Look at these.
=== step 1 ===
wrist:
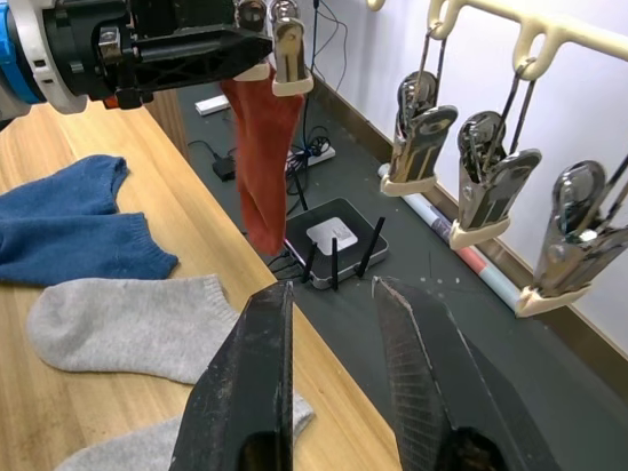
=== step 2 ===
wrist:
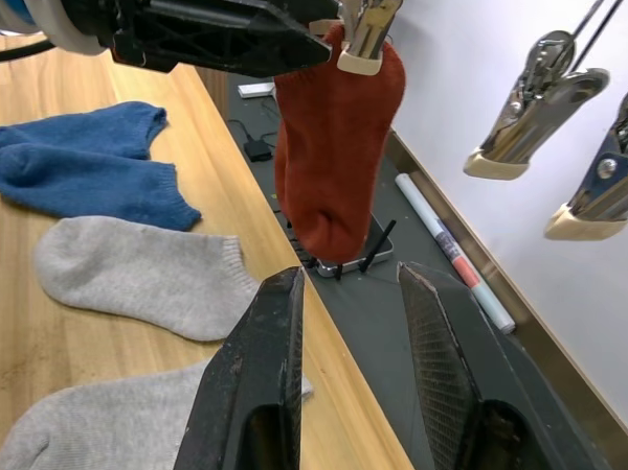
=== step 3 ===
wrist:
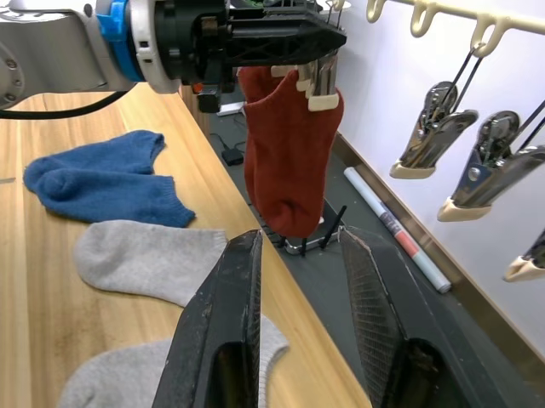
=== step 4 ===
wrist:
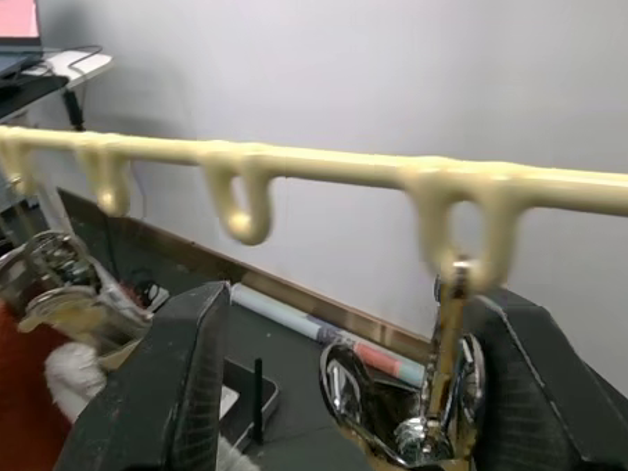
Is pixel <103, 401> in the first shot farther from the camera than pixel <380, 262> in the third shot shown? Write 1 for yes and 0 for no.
1
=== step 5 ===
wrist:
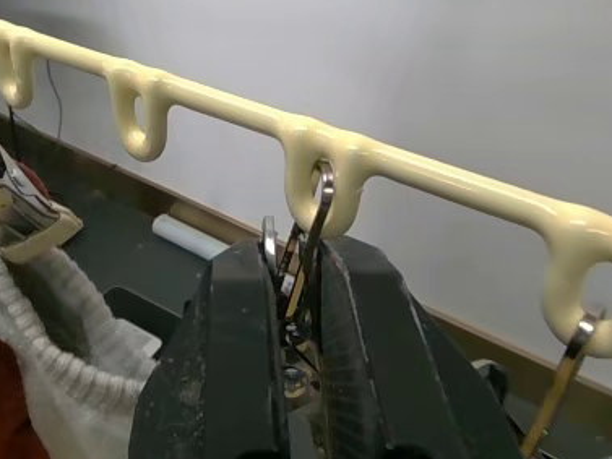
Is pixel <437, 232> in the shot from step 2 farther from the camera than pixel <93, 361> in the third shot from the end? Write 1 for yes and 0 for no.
1
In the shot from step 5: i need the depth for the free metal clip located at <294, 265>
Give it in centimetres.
10.2 centimetres
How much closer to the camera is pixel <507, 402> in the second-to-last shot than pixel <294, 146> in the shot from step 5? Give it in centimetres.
3.8 centimetres
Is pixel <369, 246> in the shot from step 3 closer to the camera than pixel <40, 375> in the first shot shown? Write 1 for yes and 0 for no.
1
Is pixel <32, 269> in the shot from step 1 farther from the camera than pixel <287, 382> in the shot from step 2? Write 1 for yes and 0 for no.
1
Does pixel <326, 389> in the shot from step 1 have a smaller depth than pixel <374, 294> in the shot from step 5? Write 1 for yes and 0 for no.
0
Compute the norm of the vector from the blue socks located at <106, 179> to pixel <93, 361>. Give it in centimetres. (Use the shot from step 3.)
22.0 centimetres
